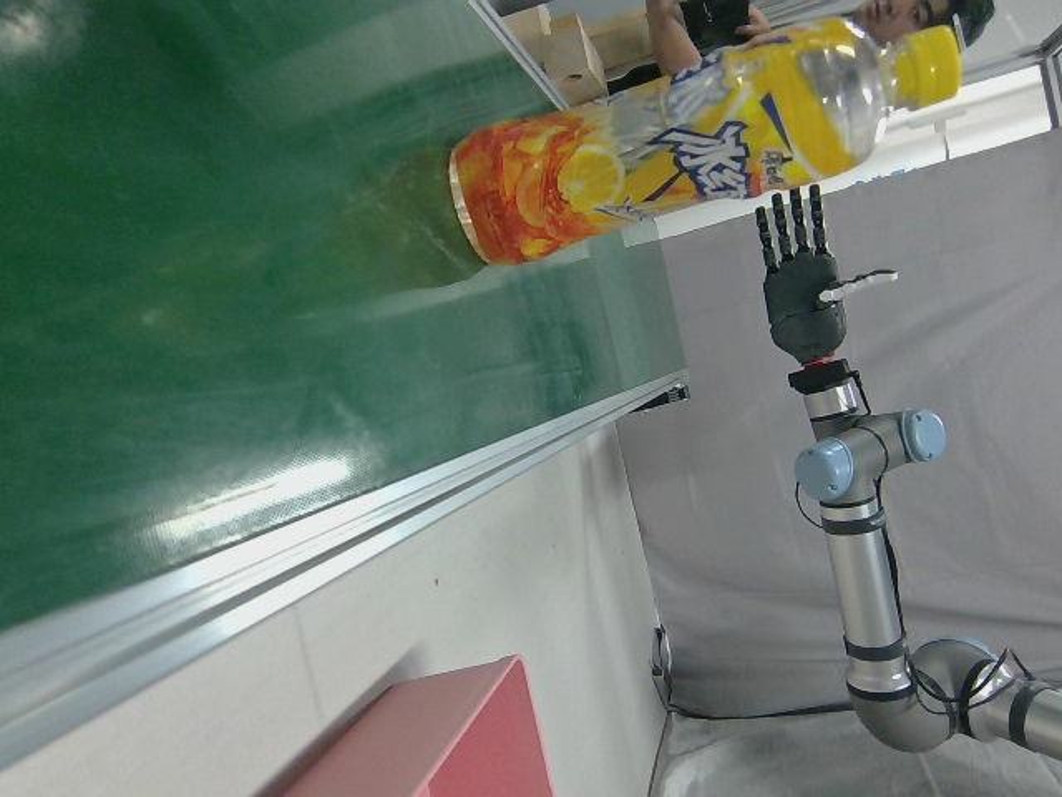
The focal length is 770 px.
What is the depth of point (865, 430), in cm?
105.8
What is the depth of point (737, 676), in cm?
156.2
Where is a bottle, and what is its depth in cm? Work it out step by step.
Location: (780, 115)
Edge pixels: (688, 70), (730, 196)
Span in the image = sqrt((730 - 688)^2 + (196 - 70)^2) = 133 px
True span ≈ 5.6 cm
Depth = focal length * true span / span in the image = 770 * 5.6 / 133 = 32.4 cm
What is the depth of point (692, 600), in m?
1.605
